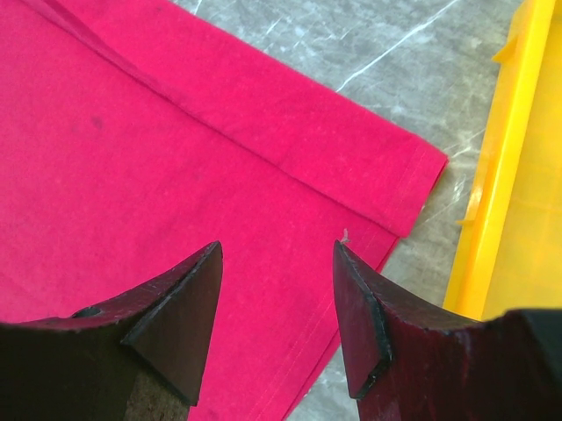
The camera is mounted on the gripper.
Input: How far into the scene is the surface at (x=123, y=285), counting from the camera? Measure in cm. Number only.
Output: 27.2
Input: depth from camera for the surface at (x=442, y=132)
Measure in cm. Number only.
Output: 26.4
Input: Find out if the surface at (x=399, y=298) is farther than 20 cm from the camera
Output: No.
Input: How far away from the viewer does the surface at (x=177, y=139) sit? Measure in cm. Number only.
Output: 27.5
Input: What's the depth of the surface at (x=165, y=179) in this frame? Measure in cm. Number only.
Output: 27.4
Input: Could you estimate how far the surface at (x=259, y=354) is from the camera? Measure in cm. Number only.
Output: 26.2
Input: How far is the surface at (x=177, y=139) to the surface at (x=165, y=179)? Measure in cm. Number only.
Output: 3.3
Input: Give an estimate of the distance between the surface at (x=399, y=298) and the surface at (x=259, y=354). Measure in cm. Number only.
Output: 20.2
